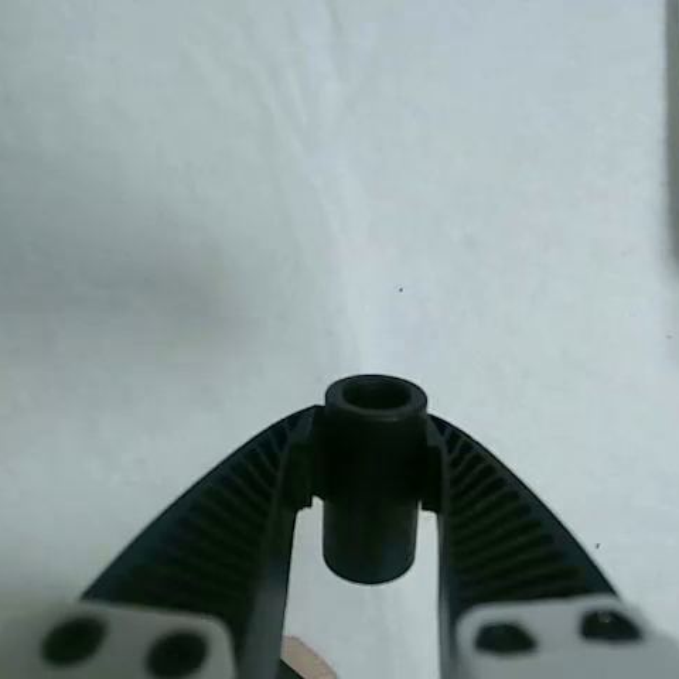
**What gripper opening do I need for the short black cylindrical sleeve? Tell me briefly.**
About 19 millimetres across.

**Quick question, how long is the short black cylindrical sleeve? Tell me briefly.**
About 44 millimetres, I think.

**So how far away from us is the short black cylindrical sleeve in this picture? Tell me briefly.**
It's about 128 millimetres away.

